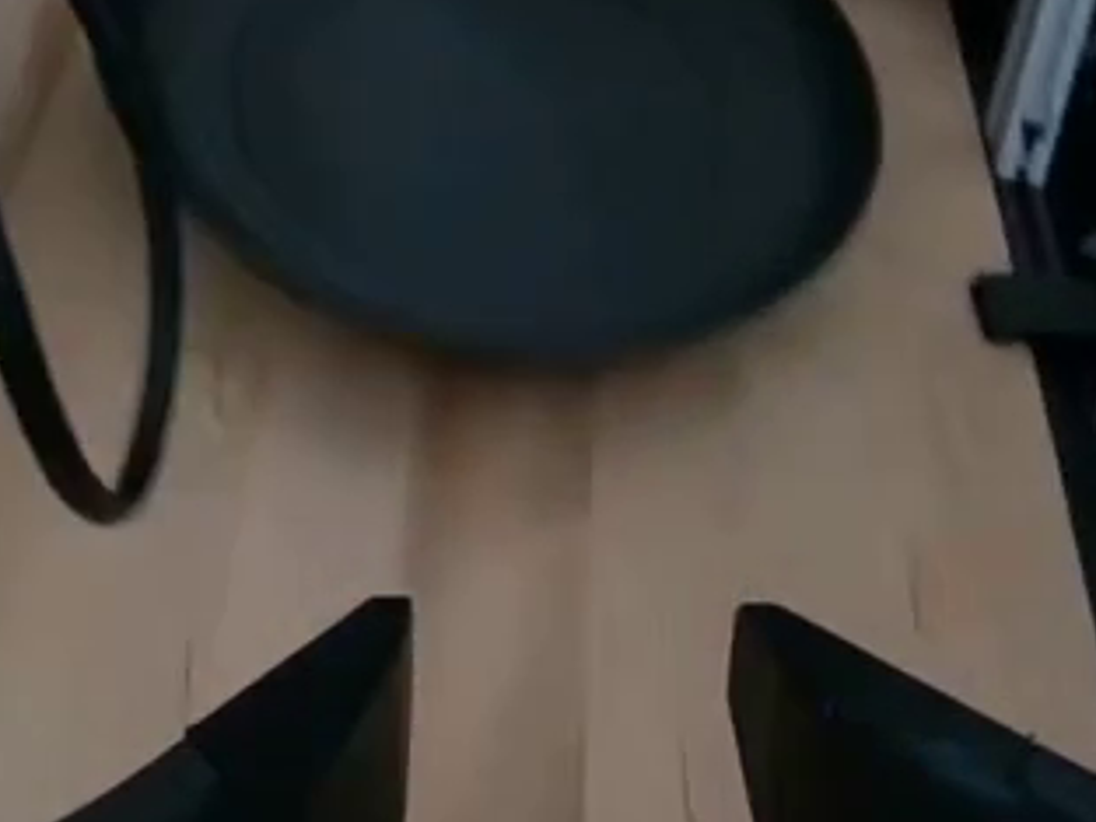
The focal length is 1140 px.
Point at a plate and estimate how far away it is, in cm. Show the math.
Location: (481, 89)
Edges: (117, 97), (873, 97)
Apparent size = 873 - 117 = 756 px
Real size ≈ 24.2 cm
Distance = focal length · real size / apparent size = 1140 · 24.2 / 756 = 36.5 cm
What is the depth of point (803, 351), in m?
0.358
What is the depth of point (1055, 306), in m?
0.376
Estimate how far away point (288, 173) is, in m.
0.345
